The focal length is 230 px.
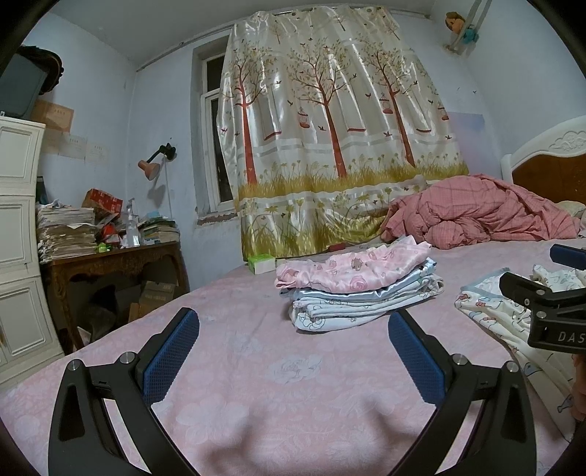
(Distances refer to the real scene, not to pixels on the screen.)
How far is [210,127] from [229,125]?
0.338m

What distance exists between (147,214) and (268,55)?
136.6 cm

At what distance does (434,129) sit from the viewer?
109.0cm

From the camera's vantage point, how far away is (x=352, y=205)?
116.7cm

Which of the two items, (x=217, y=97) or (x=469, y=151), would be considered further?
(x=217, y=97)

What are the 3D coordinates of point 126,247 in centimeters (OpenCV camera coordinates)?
(-86.1, 1.5, 94.2)

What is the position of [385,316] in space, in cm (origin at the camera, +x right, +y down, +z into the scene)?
(16.7, 12.8, 36.0)

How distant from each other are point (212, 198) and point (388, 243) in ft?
3.882

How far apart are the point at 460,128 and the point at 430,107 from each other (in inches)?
10.69

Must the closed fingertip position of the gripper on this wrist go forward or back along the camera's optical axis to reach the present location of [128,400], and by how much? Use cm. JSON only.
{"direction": "back", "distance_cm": 9.0}

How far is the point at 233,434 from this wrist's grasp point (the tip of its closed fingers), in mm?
153

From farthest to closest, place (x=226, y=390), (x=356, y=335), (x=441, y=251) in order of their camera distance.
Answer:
(x=441, y=251) > (x=356, y=335) > (x=226, y=390)

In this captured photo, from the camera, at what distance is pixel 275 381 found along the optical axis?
23.7 centimetres

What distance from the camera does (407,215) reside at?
0.901 m

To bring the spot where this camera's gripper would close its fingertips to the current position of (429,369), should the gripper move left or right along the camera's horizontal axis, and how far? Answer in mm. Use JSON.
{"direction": "right", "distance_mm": 50}

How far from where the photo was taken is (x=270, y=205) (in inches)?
45.21

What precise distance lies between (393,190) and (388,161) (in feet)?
0.545

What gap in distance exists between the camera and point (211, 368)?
0.889 feet

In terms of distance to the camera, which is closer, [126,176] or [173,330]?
[173,330]

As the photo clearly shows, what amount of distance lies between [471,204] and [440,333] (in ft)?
2.711

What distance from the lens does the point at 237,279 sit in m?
0.908

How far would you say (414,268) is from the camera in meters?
0.375

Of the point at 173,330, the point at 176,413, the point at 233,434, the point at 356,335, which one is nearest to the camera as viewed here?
the point at 173,330

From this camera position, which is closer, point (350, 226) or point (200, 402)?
point (200, 402)

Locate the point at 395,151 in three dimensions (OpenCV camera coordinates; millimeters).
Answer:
(568, -510, 1059)

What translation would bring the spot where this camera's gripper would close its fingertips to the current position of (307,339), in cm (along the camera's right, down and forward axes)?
(2.6, 11.7, 20.7)

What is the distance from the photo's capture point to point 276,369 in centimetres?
26.2
